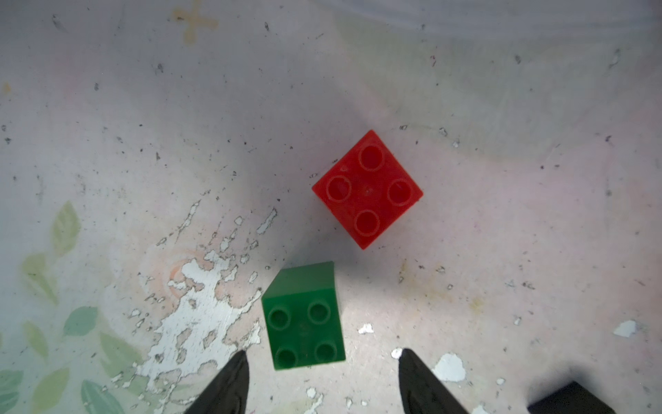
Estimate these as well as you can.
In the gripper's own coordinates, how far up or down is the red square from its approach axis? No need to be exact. Up: 0.06 m
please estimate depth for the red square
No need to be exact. 0.09 m
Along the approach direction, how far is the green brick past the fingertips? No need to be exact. 0.01 m
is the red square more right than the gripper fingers Yes
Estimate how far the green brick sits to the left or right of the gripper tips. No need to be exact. Left: 0.01 m
